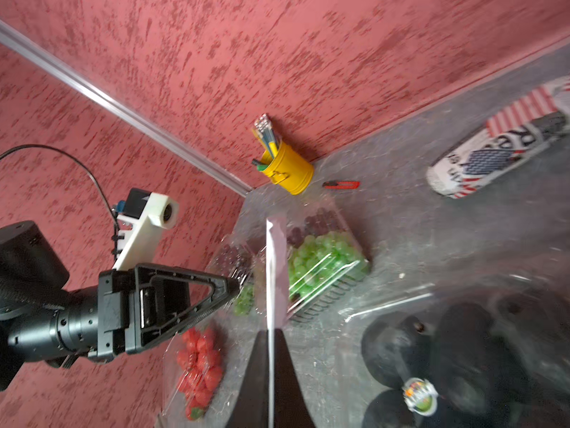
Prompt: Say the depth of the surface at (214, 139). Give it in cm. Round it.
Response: roughly 75 cm

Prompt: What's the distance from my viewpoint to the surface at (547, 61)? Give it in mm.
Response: roughly 323 mm

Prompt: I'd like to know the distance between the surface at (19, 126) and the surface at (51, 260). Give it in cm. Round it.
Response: roughly 69 cm

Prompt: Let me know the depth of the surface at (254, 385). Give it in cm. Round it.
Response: roughly 7 cm

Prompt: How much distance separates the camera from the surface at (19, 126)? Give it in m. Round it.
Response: roughly 0.59 m

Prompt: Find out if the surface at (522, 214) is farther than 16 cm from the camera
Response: yes

